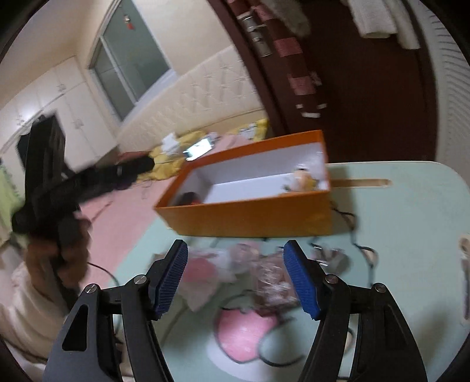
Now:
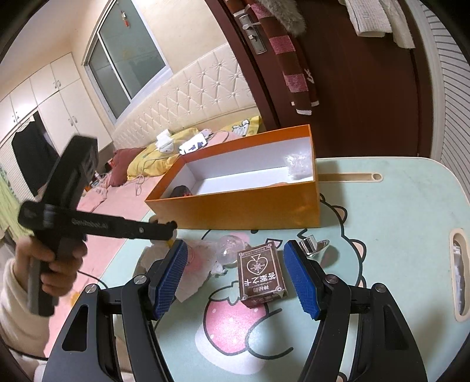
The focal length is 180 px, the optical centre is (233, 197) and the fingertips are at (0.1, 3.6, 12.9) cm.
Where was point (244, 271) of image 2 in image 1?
[256, 280]
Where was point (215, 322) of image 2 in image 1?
[228, 331]
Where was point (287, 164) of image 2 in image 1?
[297, 170]
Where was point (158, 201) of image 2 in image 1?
[166, 209]
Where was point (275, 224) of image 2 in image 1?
[286, 232]
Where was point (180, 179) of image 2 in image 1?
[188, 186]
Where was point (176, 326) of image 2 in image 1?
[188, 335]
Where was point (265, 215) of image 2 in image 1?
[276, 222]
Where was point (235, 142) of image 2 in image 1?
[247, 148]
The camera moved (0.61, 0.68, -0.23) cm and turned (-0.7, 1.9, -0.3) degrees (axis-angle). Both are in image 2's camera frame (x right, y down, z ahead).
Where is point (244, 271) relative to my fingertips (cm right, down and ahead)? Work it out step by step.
Match in image 1: (256, 280)
Lens distortion: small
Corrected for the turn = (256, 280) rotated by (0.7, -1.9, 0.3) degrees = (249, 277)
Shift in y = 277 - 271 = 6 px, too small to triangulate
Estimated depth ~ 15.7 cm
Right of the camera ~ 1.0 cm
Down from the camera ~ 6.8 cm
Offset = (right, down, depth) - fingertips = (1.0, 6.8, 15.7) - (0.1, 3.6, 12.9) = (0.9, 3.2, 2.8) cm
Between the fingers? no
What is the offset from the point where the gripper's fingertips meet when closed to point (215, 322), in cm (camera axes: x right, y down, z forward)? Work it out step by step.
Match in image 1: (228, 331)
Lens distortion: too large to triangulate
Estimated depth ~ 14.5 cm
Right of the camera ~ -1.7 cm
Down from the camera ~ 12.2 cm
Offset = (right, down, depth) - fingertips = (-1.7, 12.2, 14.5) - (0.1, 3.6, 12.9) = (-1.8, 8.6, 1.6) cm
Between the fingers? no
